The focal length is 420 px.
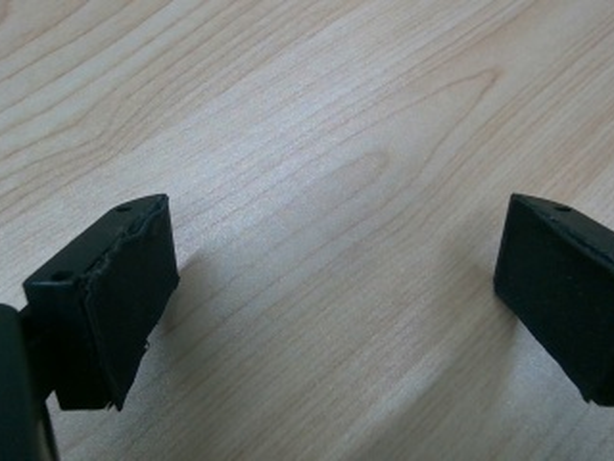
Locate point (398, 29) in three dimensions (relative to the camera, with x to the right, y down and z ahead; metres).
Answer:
(0.030, -0.066, 0.136)

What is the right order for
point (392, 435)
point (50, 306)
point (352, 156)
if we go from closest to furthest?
point (50, 306) < point (392, 435) < point (352, 156)

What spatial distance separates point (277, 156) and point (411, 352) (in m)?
0.062

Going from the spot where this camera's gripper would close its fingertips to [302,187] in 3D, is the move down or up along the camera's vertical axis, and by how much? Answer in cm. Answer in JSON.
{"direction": "up", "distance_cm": 1.8}

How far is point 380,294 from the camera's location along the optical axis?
101 millimetres

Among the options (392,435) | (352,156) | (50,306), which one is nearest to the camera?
(50,306)

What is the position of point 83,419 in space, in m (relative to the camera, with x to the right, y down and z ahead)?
(-0.048, 0.041, 0.089)

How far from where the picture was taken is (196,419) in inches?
3.54

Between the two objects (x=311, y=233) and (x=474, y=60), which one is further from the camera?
(x=474, y=60)

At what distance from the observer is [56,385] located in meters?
0.065

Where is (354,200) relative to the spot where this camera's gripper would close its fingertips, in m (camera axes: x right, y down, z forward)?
(0.002, -0.014, -0.002)

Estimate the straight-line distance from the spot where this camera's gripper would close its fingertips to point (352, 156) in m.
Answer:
0.027

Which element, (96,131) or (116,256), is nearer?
(116,256)

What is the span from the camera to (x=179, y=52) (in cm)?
13.1

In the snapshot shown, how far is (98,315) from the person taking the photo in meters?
0.064

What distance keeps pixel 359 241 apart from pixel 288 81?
5.6 cm

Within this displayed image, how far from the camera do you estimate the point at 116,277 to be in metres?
0.069

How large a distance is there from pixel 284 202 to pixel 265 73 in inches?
1.76

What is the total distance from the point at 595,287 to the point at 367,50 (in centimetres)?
9.7

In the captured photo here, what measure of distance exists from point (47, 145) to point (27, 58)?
3.5cm

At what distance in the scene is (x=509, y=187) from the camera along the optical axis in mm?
113

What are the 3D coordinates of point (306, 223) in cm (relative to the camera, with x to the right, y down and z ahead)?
(0.0, -0.2, 10.8)

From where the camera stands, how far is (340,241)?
0.349 feet

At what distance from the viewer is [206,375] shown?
0.307 feet

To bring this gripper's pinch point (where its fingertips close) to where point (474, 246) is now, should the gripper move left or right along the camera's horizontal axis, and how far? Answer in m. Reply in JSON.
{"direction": "right", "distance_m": 0.032}

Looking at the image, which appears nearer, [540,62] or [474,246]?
[474,246]

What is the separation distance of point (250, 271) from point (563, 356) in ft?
0.223
